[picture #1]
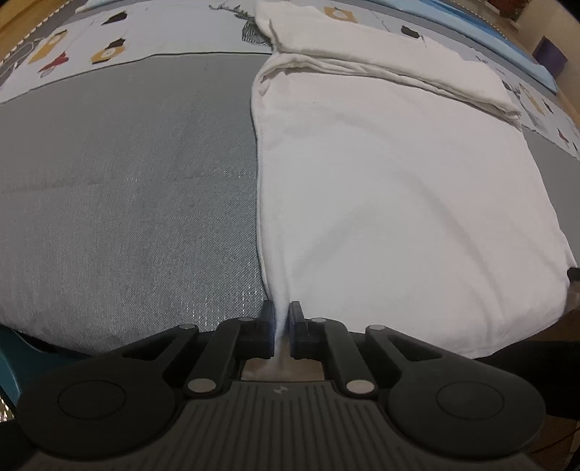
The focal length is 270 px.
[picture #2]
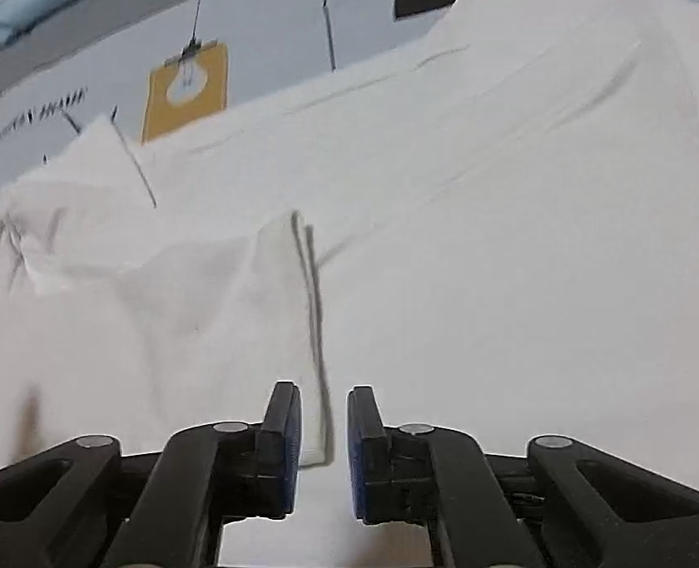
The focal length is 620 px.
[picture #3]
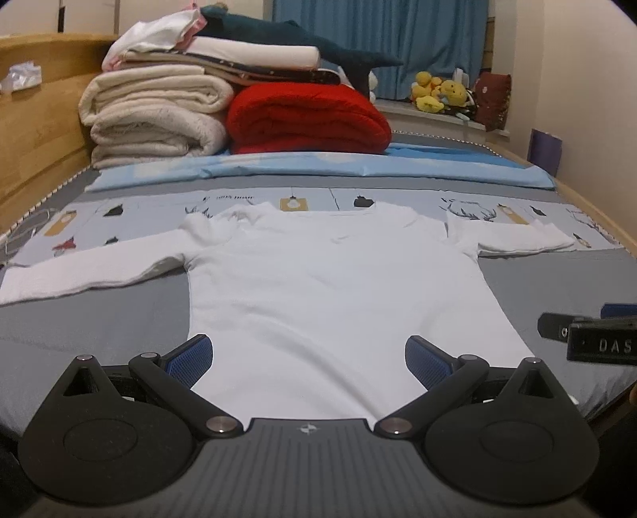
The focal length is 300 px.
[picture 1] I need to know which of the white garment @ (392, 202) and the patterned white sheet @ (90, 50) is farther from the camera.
The patterned white sheet is further away.

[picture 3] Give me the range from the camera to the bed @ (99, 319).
It's roughly 13.8 in from the lens.

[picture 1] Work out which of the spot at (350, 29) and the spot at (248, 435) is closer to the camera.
Looks like the spot at (248, 435).

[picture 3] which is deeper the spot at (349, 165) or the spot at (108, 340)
Farther: the spot at (349, 165)

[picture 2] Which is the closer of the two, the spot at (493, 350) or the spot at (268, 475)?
The spot at (268, 475), by the look of it.

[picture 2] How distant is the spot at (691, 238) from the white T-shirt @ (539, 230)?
Around 2.5 in, point to point.

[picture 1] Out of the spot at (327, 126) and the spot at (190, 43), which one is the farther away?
The spot at (190, 43) is the farther one.

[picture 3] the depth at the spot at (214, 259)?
18.5 in, roughly.

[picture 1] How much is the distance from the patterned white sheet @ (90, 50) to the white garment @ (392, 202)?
20.1 in or so.

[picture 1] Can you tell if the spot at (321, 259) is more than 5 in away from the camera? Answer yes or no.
Yes

